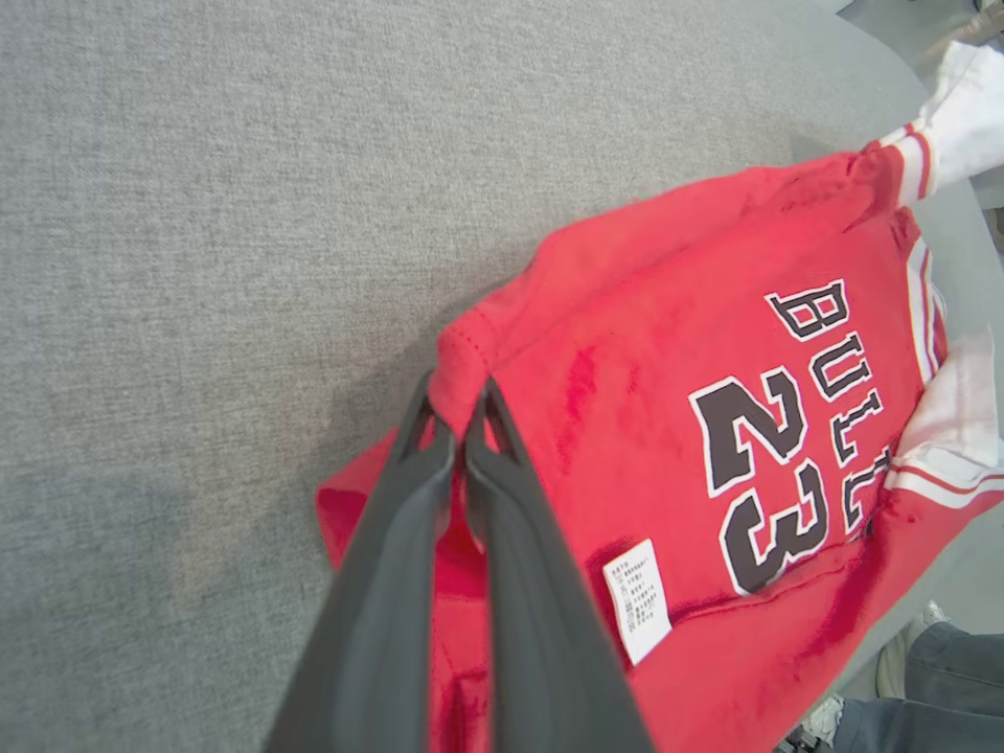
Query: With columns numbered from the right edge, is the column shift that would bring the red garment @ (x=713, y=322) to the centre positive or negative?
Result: positive
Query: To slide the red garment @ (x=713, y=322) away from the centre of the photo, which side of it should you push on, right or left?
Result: left
